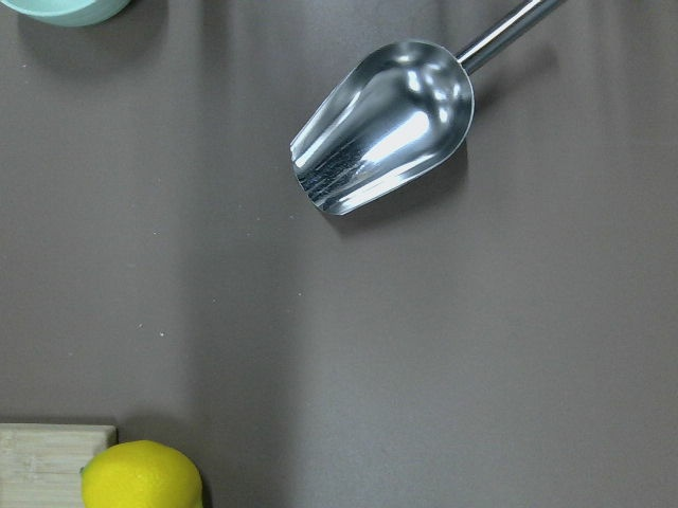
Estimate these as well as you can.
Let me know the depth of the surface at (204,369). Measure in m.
Around 0.396 m.
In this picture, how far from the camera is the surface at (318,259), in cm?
About 39.2 cm.
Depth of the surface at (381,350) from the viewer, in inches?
I'd estimate 15.2 in.
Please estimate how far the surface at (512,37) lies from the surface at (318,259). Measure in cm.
roughly 21.5 cm
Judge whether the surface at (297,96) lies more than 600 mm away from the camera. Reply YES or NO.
NO.
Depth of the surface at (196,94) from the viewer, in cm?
Roughly 40.6 cm.
